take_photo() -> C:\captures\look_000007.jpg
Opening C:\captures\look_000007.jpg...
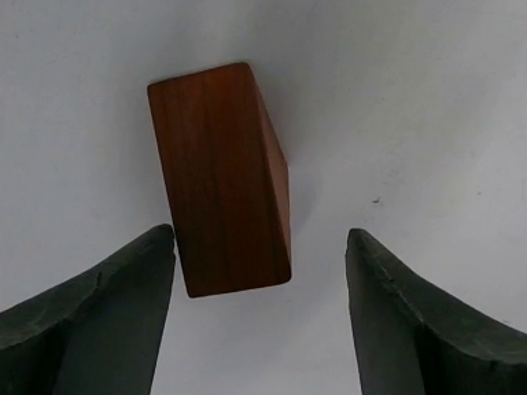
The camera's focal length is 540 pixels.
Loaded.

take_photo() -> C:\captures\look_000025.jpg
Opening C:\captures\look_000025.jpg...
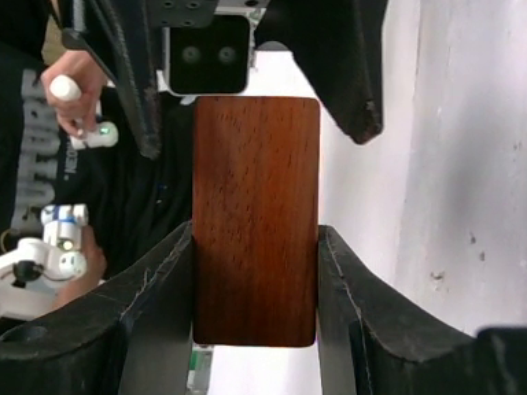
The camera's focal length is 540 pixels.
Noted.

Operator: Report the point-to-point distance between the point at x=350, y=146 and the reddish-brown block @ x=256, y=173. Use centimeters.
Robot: 34.2
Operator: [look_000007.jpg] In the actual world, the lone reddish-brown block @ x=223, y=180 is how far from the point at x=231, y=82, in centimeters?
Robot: 2.6
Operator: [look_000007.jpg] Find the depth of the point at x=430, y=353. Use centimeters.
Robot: 6.7
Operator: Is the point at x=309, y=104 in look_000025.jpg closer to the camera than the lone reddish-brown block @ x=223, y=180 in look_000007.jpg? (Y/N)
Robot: Y
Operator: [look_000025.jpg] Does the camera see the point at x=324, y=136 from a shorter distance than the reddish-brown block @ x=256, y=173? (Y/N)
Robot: N
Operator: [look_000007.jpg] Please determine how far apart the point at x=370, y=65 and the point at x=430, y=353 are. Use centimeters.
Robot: 9.3
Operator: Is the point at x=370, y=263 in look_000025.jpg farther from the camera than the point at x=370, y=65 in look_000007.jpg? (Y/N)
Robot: Y
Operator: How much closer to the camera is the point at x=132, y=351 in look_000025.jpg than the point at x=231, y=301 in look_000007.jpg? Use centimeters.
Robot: 15.3
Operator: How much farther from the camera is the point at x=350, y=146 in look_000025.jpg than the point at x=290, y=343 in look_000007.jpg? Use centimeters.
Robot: 19.8
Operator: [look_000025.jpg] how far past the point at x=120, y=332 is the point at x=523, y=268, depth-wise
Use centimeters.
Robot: 17.7
